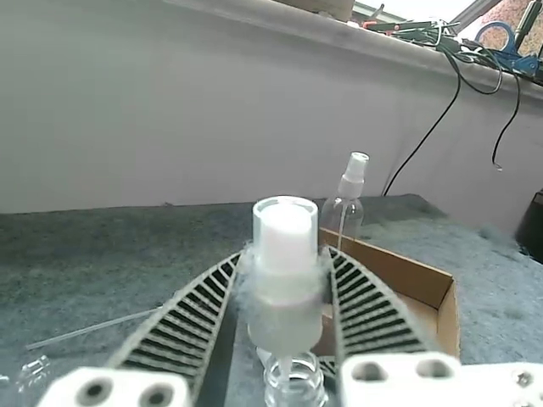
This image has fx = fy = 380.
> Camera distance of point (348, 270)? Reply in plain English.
The picture puts point (348, 270) at a depth of 0.110 meters.
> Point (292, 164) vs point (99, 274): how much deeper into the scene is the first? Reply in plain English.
The depth gap between point (99, 274) and the farther point (292, 164) is 0.234 meters.
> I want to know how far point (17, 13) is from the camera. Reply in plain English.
The camera is separated from point (17, 13) by 0.350 meters.
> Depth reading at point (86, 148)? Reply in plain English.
The range from the camera to point (86, 148) is 0.431 meters.
